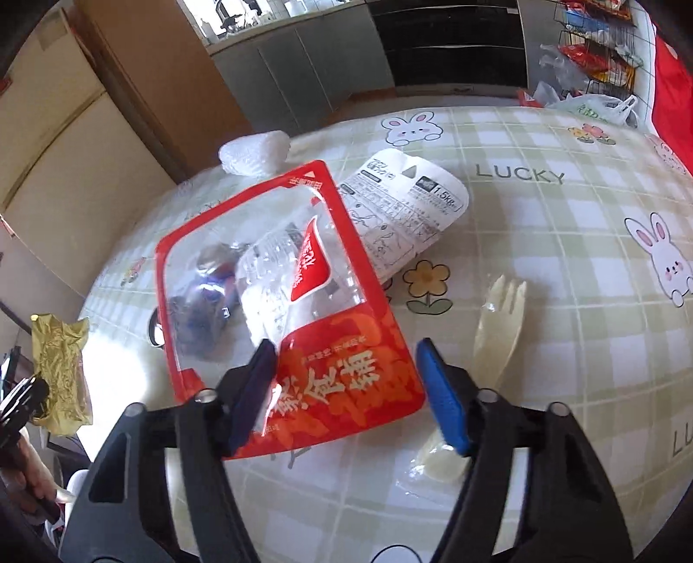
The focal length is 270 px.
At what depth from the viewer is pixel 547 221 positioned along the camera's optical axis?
0.161 metres

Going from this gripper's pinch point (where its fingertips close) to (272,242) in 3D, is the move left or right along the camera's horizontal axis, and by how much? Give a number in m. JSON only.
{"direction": "left", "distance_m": 0.045}

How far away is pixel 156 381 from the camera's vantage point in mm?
201

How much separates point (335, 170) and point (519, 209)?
196mm

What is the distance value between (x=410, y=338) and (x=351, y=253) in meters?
0.067

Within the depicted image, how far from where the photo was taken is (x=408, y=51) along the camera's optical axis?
1.234 meters

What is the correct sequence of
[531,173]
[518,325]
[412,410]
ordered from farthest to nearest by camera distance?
[531,173] → [518,325] → [412,410]

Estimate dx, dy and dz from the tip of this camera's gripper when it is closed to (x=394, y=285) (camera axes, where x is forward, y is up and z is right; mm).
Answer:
(49, 31, 31)

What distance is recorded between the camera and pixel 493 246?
0.168 m

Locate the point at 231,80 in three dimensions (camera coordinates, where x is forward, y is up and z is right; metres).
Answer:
(0.801, 0.817, -0.481)

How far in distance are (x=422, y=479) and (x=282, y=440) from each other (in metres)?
0.075

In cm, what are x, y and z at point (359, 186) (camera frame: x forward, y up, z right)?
(20.0, 7.1, 0.9)

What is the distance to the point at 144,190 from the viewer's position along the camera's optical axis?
23.90 inches

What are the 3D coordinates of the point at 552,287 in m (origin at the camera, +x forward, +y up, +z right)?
(0.135, -0.006, 0.133)

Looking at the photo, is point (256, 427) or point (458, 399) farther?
point (256, 427)

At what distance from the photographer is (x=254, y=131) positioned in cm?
89.3

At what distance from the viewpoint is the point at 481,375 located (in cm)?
11.4

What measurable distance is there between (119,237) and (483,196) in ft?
2.707

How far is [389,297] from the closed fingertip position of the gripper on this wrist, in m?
0.057

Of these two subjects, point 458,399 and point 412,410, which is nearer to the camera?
point 458,399

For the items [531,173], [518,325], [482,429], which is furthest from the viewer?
[531,173]

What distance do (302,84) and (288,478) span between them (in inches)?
63.12

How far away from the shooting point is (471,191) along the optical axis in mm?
202

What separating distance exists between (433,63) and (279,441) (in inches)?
77.02

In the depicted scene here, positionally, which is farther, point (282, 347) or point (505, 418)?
point (282, 347)

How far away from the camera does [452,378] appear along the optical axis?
0.273 ft

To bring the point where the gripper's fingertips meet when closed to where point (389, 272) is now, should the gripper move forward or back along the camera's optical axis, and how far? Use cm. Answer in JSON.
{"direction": "forward", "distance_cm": 3.1}
